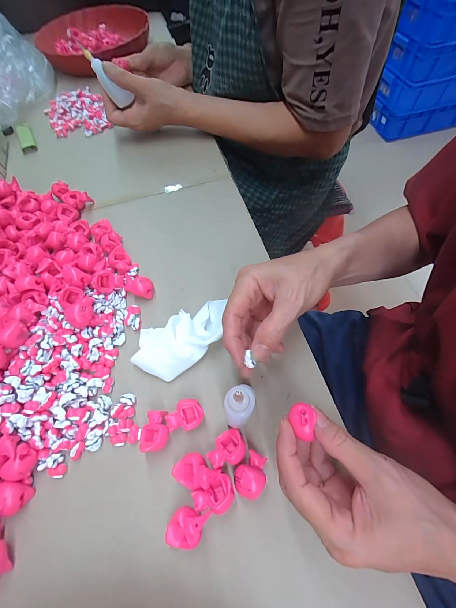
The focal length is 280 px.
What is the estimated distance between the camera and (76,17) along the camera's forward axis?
63.0 centimetres

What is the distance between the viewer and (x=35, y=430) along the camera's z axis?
24.2 cm

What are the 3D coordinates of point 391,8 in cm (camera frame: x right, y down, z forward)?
(21.6, -38.9, 36.0)

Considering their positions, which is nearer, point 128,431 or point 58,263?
point 128,431

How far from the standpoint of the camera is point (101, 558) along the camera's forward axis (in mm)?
215

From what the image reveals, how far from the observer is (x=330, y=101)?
0.356 meters

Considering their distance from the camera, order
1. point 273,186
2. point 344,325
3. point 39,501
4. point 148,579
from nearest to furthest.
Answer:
point 148,579
point 39,501
point 344,325
point 273,186

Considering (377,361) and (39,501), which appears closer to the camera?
(39,501)

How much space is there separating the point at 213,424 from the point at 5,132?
0.621m

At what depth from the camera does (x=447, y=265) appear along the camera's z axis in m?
0.258

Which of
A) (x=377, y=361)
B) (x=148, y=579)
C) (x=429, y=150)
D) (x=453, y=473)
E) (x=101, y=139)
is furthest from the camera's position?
(x=429, y=150)

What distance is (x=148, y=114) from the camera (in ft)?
1.356

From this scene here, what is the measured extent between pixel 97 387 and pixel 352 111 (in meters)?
0.470

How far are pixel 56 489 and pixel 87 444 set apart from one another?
0.042 metres

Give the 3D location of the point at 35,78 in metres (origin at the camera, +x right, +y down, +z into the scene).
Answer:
(-0.365, -0.428, 0.520)

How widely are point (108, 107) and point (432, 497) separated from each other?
22.84 inches

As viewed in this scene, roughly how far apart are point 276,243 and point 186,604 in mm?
621

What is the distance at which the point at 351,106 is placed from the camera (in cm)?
37.0

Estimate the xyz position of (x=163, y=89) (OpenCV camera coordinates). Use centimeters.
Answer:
(-9.3, -30.9, 39.6)

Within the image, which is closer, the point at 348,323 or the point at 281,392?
the point at 281,392

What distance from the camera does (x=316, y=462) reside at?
8.51 inches

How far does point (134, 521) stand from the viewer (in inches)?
8.86

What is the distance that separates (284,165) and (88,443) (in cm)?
52.5
